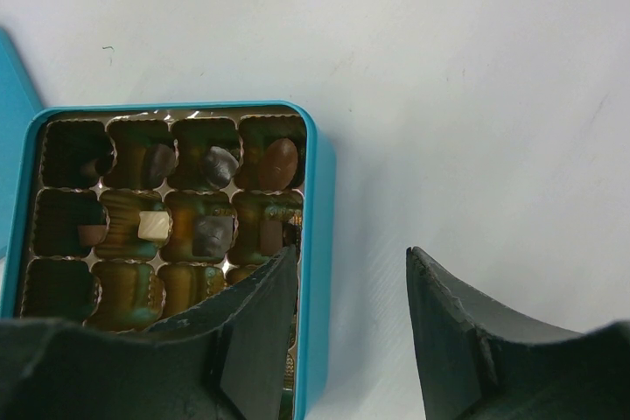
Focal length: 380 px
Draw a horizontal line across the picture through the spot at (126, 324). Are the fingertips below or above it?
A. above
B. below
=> A
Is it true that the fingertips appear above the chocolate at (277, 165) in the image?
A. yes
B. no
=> B
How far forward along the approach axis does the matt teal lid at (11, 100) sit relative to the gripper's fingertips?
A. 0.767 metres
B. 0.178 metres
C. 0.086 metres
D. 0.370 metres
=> B
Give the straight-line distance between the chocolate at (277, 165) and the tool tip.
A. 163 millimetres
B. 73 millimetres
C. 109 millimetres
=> C
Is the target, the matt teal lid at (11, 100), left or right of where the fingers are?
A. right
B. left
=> B
